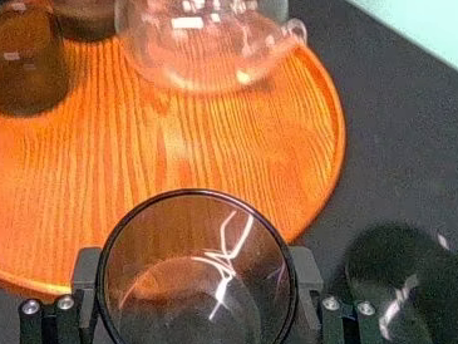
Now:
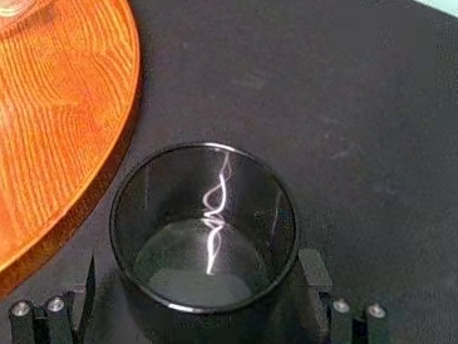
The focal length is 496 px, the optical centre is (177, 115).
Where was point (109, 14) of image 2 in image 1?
[318, 98]
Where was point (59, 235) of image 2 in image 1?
hidden
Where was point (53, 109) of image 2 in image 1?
[267, 162]
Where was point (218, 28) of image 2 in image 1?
[408, 133]
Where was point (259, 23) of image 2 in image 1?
[445, 138]
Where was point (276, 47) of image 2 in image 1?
out of view
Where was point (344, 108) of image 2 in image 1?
out of view
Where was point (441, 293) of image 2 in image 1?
out of view
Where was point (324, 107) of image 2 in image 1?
out of view
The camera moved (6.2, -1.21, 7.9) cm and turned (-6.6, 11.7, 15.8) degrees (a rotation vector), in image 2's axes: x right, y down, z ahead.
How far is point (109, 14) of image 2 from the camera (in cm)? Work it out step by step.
Same point in image 1: (318, 98)
Lens distortion: small
Corrected for the turn = (318, 98) rotated by (6.6, -11.7, -15.8) degrees = (198, 19)
Parallax in x = 198 - 109 = 89 px
Pixels from centre = 198 - 177 = 21 px
Depth = (focal length * move right - pixels from centre * move ahead) / parallax = (496 * 6.2 - 21 * 7.9) / 89 = (3075.2 - 165.9) / 89 = 2909.3 / 89 = 32.7 cm
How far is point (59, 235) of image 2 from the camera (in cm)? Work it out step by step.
Same point in image 1: hidden, so can't triangulate
Depth: about 21.9 cm
